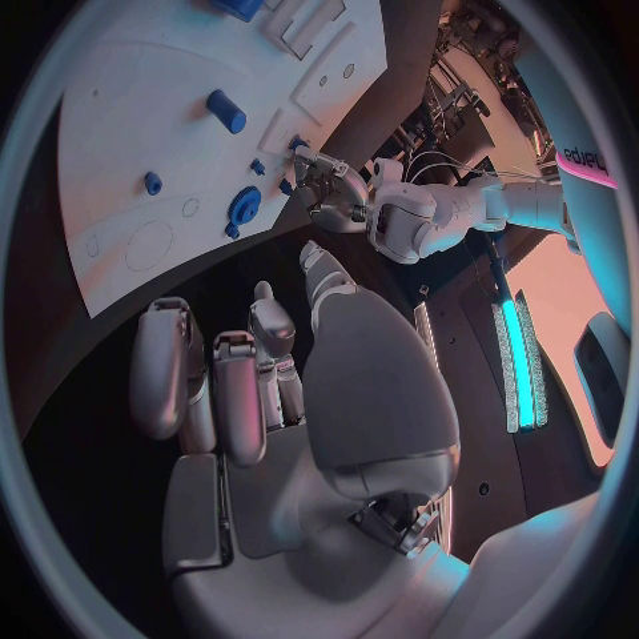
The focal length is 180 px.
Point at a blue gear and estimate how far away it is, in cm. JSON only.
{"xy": [245, 205], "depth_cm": 24.8}
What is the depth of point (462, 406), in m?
1.14
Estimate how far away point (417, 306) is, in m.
2.54
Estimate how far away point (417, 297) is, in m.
2.52
